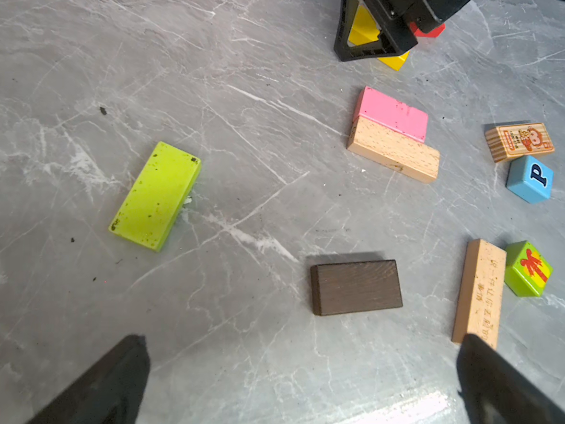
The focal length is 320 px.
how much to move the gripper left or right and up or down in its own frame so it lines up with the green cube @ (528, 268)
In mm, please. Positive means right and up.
177, -89

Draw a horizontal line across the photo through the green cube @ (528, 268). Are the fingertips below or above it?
below

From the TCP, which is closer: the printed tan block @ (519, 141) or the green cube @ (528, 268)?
green cube

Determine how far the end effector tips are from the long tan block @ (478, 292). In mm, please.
197

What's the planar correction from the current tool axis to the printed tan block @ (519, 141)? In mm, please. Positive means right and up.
203, -25

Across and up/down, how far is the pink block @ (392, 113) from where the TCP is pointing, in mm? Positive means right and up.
78, 4

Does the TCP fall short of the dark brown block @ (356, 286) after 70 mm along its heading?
yes

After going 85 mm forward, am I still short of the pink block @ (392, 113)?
yes

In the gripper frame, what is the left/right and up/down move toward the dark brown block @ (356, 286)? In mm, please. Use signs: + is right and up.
38, -75

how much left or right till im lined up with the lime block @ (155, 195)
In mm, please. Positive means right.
-90

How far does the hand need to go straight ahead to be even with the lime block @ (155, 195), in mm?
114

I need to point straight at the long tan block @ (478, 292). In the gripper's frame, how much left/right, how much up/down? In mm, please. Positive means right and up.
132, -95

